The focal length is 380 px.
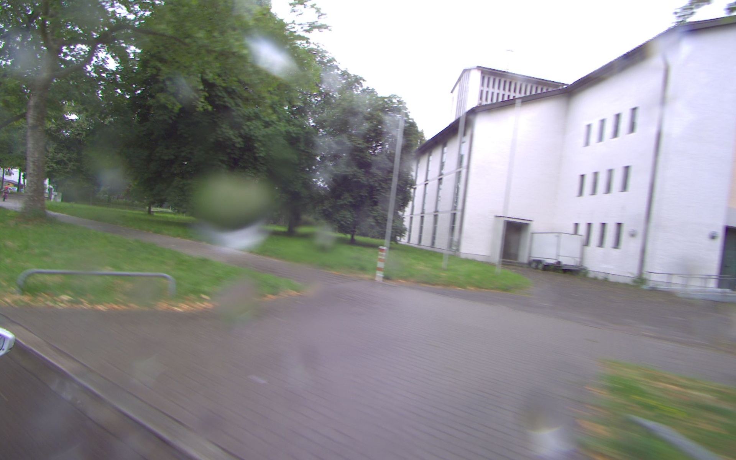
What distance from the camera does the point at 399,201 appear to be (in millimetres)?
23532

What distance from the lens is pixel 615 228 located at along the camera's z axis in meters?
20.6

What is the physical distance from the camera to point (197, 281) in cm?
736

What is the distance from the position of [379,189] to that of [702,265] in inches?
657

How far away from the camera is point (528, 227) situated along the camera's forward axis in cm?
2489

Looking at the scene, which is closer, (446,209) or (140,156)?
(140,156)

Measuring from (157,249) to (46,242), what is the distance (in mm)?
2515

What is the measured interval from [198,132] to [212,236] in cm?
643

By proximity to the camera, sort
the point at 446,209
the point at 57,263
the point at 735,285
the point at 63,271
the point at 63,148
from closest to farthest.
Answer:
the point at 63,271, the point at 57,263, the point at 735,285, the point at 446,209, the point at 63,148

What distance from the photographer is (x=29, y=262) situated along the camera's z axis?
7305 mm

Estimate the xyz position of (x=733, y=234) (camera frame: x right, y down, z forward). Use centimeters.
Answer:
(1899, -29, 1977)

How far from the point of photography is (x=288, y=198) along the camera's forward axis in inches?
977

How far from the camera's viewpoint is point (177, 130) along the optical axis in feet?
70.8

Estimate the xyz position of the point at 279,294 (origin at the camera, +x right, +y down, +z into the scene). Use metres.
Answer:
(-1.73, 0.99, 7.22)

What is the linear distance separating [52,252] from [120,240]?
3093mm

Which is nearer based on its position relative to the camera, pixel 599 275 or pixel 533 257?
pixel 599 275

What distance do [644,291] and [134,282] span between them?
19.6 meters

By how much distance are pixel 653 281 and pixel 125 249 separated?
21.6m

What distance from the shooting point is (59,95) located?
59.7ft

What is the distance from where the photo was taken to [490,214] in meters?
25.2

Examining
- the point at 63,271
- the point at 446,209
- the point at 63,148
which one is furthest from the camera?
the point at 63,148

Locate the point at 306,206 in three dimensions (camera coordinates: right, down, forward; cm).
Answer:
(-410, -215, 2467)
